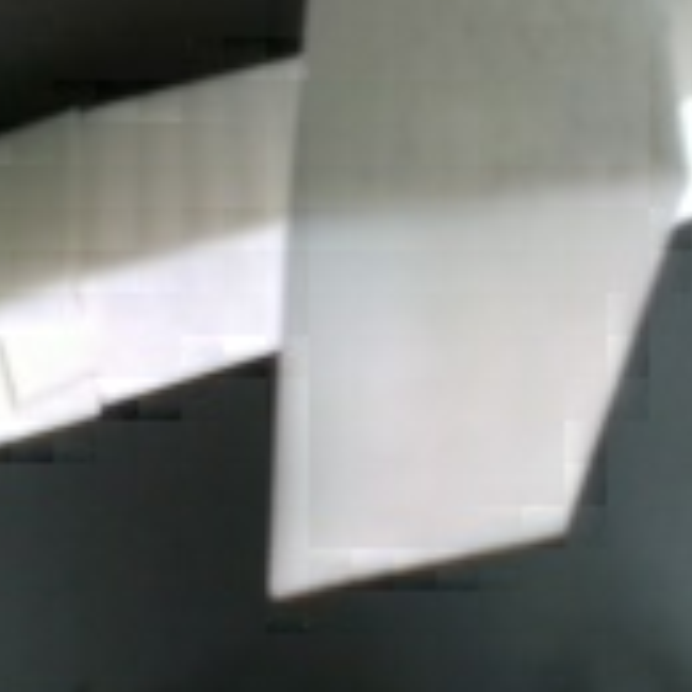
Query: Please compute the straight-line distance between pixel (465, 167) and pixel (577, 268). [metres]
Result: 0.013
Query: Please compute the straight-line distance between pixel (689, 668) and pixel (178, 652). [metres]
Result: 0.209
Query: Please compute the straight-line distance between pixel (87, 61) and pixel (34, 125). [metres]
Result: 0.014
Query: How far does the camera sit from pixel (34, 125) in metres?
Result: 0.183
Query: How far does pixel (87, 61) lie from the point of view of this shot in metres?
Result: 0.180
